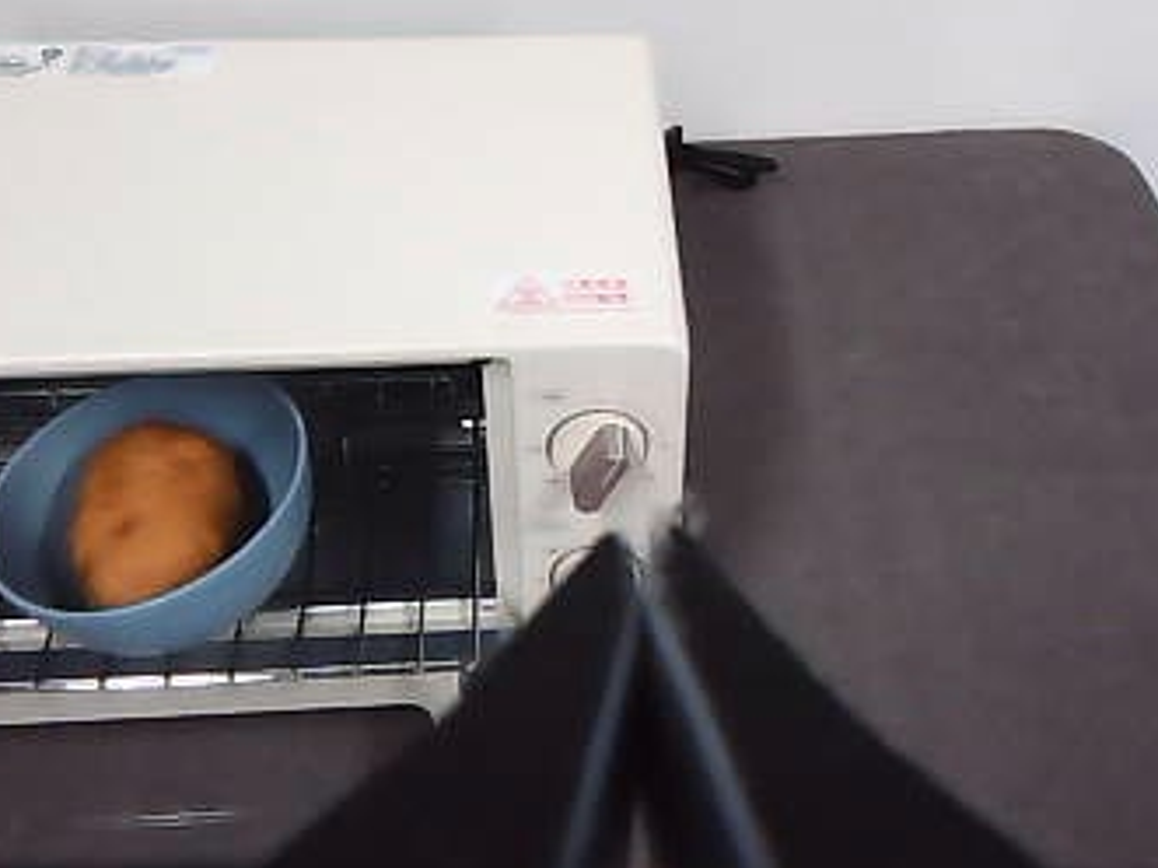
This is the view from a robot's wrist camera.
Input: Could the robot's hand more easily wrap fully around the knob at 592,446 than around the orange-brown potato at 162,498?
(A) yes (B) no
Output: (A)
Input: Suppose the knob at 592,446 got nudged directly away from the orange-brown potato at 162,498. Would it move to the right or left in the image?
(A) right (B) left
Output: (A)
Input: From a fixed spot the same distance from both, which of the knob at 592,446 or the orange-brown potato at 162,498 would need less zoom to fill the frame?
(A) the orange-brown potato (B) the knob
Output: (A)
Input: Which half of the frame is the better place to drop a tool that must not touch the bowl at 243,411, right or left?
(A) left (B) right
Output: (B)
Input: In a mirrored copy of this image, which would be further right, the knob at 592,446 or the orange-brown potato at 162,498?
(A) the orange-brown potato (B) the knob
Output: (A)
